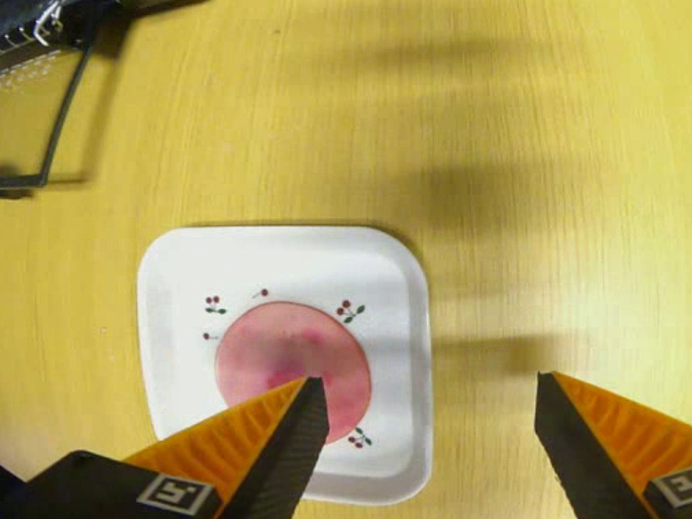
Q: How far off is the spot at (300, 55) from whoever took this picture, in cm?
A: 23.4 cm from the camera.
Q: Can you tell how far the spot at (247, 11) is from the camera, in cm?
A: Close to 24.7 cm.
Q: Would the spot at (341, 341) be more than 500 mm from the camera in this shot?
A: no
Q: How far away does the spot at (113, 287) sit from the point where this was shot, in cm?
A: 27.3 cm.
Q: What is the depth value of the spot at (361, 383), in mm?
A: Roughly 216 mm from the viewpoint.
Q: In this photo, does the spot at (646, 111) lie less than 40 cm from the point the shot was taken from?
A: yes
